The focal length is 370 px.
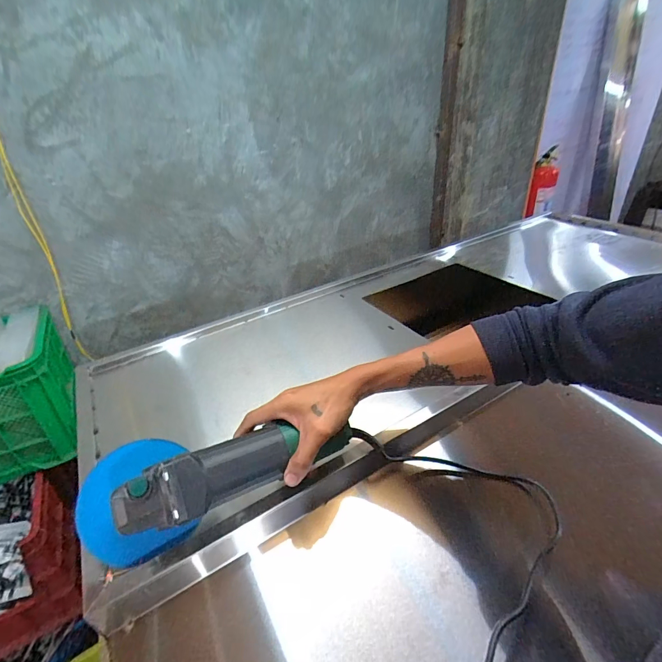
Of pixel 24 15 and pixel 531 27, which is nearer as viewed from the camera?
pixel 24 15

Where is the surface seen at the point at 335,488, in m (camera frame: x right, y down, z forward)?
(0.006, 0.208, 0.485)

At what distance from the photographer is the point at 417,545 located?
0.46 meters

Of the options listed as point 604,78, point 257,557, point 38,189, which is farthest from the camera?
point 604,78

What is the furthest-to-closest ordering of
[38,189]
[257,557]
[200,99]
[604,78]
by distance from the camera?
[604,78] → [200,99] → [38,189] → [257,557]

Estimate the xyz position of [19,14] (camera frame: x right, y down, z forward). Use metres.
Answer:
(-0.683, -0.695, 0.807)

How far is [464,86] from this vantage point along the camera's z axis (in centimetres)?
140.2

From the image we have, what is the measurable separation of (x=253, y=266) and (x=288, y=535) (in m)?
1.06

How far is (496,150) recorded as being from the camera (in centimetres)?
156.1

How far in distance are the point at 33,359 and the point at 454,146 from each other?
160.0 centimetres

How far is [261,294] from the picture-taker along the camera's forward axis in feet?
4.71

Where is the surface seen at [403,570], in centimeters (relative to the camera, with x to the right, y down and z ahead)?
(8.7, 28.8, 44.2)

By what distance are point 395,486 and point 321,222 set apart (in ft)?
3.68

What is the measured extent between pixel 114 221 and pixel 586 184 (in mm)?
2326

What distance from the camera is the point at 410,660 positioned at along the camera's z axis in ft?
1.28

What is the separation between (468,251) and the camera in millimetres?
1034

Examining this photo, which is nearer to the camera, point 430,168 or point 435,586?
point 435,586

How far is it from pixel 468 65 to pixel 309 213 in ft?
2.64

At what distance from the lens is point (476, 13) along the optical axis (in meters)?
1.24

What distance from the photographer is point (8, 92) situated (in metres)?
0.84

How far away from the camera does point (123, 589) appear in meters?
0.37

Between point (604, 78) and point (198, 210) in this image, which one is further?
point (604, 78)

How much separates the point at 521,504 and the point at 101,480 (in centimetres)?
53.1
